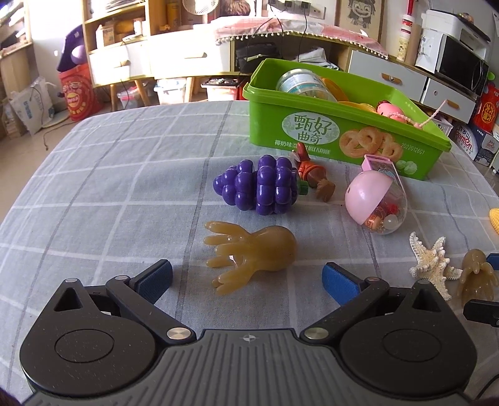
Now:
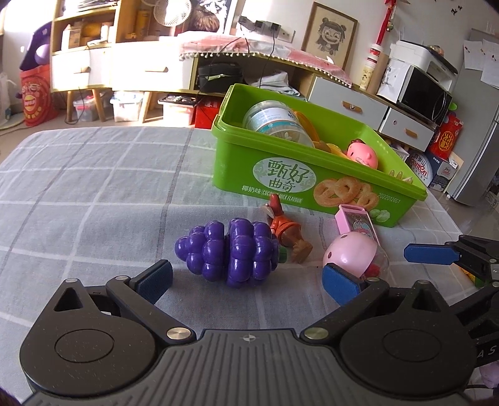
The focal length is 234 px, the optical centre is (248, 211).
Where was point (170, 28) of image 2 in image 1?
[202, 16]
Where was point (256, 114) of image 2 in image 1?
[286, 80]
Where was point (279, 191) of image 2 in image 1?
[308, 144]
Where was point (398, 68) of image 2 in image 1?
[432, 37]
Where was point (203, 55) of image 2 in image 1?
[238, 38]
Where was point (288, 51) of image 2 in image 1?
[321, 28]
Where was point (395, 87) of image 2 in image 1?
[432, 57]
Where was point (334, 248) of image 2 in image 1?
[352, 184]
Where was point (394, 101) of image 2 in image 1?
[433, 71]
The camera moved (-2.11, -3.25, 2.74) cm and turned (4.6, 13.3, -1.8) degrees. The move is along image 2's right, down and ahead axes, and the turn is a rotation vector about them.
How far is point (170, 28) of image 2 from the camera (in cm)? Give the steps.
Same point in image 1: (202, 16)
Lens distortion: too large to triangulate
Depth by eye: about 86.5 cm
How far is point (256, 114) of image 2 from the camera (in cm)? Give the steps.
Same point in image 1: (286, 80)
Lens distortion: too large to triangulate
Depth by eye: about 24.8 cm
